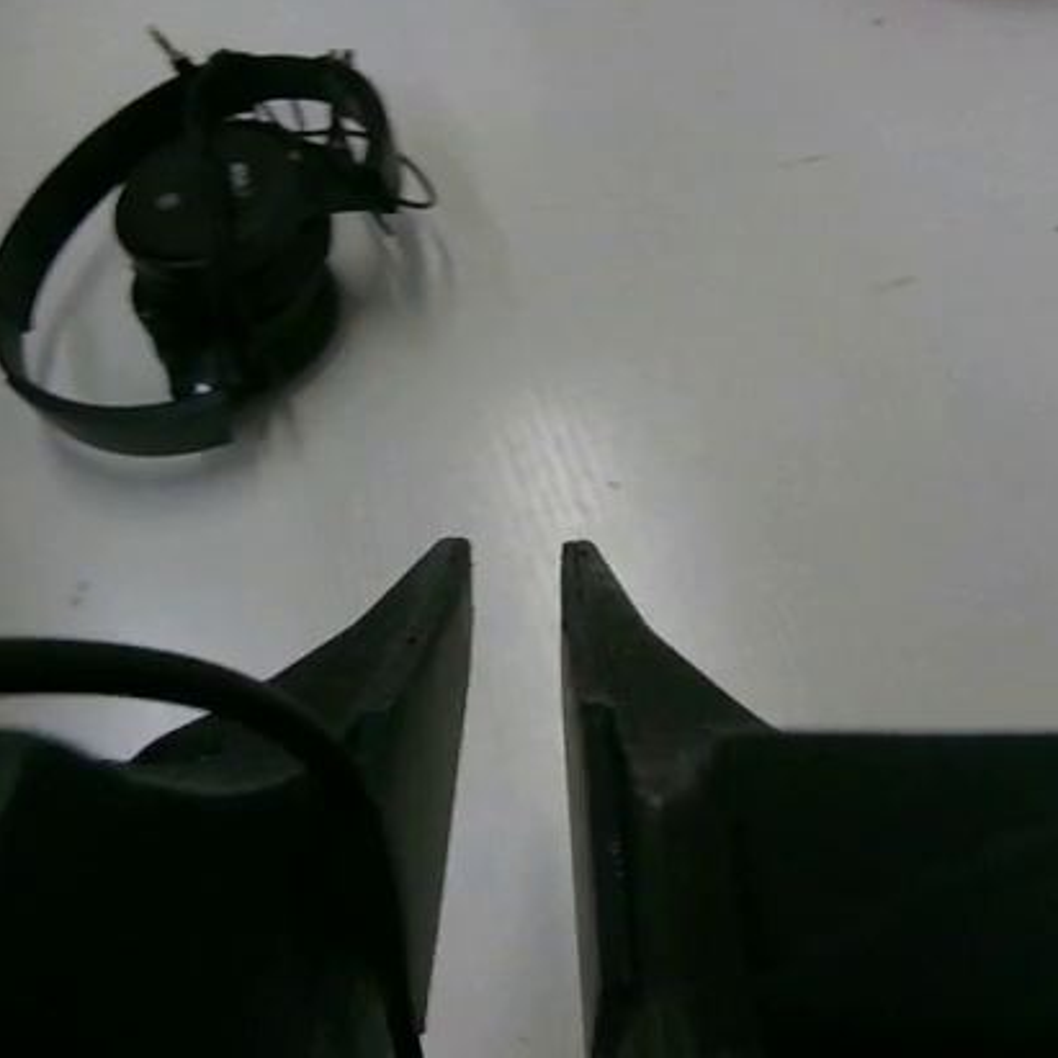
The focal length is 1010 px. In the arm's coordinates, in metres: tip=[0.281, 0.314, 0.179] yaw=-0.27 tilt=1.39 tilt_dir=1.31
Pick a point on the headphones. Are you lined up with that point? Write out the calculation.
Headphones: pixel (230, 196)
Where the gripper would land if lowered vertically: (577, 776)
Offset right in the image ≈ -0.105 m
Offset up in the image ≈ 0.166 m
Image right, in the arm's axes = (cos(yaw), sin(yaw)) = (cos(-0.27), sin(-0.27)) = (0.964, -0.267)
Image up, in the arm's axes = (-sin(yaw), cos(yaw)) = (0.267, 0.964)
Move = offset right * image right + offset up * image up = -0.105 * (0.964, -0.267) + 0.166 * (0.267, 0.964) = (-0.057, 0.188) m
Target = tip + move = (0.281, 0.314) + (-0.057, 0.188) = (0.224, 0.502) m
Distance to move = sqrt((-0.057)^2 + 0.188^2) = 0.196 m
Lined up (within 0.02 m)? 0.196 >= 0.02, so no
